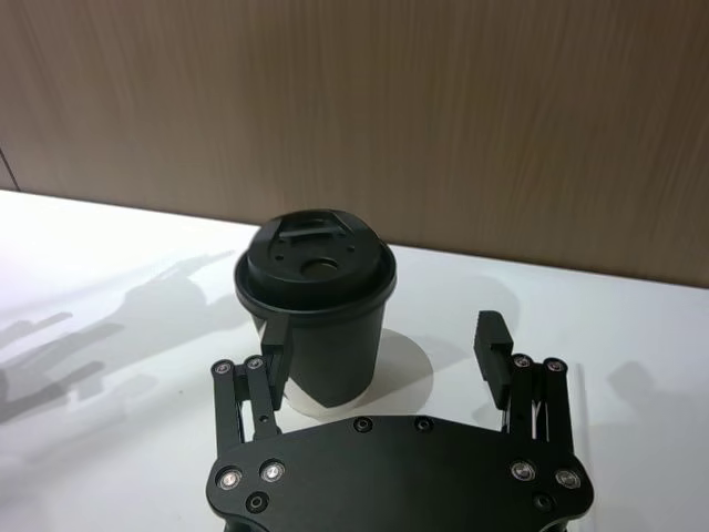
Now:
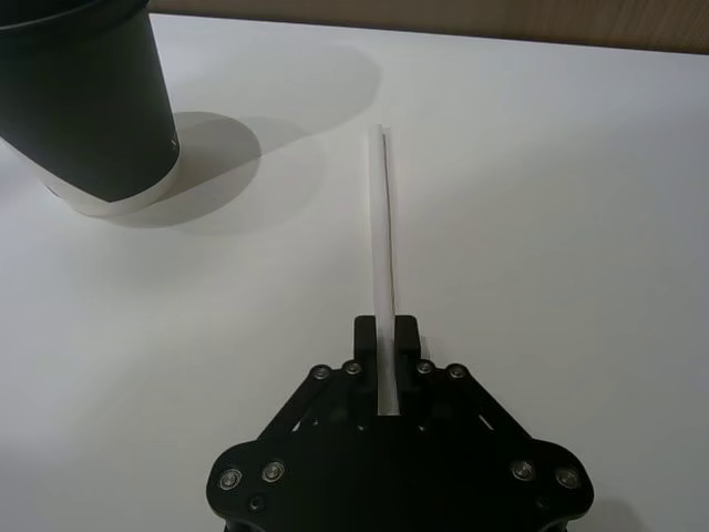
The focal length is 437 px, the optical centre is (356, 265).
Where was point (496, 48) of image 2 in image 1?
[615, 286]
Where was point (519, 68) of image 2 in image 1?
[639, 307]
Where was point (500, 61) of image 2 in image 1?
[620, 299]
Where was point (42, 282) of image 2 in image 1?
hidden
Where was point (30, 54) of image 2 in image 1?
[336, 325]
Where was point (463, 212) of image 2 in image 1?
[616, 446]
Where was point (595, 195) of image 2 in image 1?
out of view
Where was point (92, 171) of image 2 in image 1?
[328, 387]
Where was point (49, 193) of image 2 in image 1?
hidden
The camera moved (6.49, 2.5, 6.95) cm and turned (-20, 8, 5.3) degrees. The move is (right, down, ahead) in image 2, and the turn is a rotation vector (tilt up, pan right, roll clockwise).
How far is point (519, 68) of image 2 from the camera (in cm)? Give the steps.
In image 1: (639, 307)
Lens distortion: small
With the camera's turn undone = (639, 307) rotated by (20, -8, -5.3) degrees = (563, 132)
Parallax in y = 132 - 68 = 64 px
Pixels from centre = 132 - 265 = -133 px
Depth = (focal length * move down - pixels from centre * move ahead) / parallax = (437 * 2.5 - (-133) * 6.95) / 64 = (1092.5 - (-924.35)) / 64 = 2016.85 / 64 = 31.5 cm
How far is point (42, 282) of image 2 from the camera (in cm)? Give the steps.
In image 1: hidden, so can't triangulate
Depth by eye ~ 19.2 cm
